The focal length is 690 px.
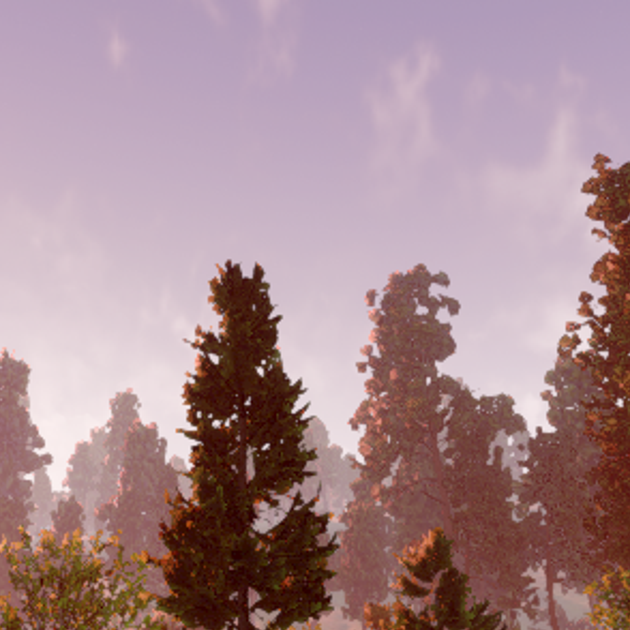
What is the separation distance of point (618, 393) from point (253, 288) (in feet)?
137

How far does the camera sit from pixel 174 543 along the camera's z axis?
2411 cm

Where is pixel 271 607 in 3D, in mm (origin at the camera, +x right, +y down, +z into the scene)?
(-1662, 10957, 24012)

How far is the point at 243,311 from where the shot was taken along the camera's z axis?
27.4 metres

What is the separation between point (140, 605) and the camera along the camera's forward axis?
32.5 m

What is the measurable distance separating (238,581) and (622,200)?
46982 millimetres

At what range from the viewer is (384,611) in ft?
189

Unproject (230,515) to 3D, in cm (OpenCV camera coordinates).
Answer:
(-317, 742, 2403)

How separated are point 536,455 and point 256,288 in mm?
57302

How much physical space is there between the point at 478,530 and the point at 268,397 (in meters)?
57.7

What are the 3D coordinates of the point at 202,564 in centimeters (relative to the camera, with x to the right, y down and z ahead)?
(-426, 942, 2413)

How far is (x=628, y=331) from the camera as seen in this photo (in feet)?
182

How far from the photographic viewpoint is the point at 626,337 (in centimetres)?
5560

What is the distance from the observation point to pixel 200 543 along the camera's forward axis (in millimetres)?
23252

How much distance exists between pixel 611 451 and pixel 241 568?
146ft

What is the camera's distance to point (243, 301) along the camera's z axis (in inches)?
1136

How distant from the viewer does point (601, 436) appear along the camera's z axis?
193 ft
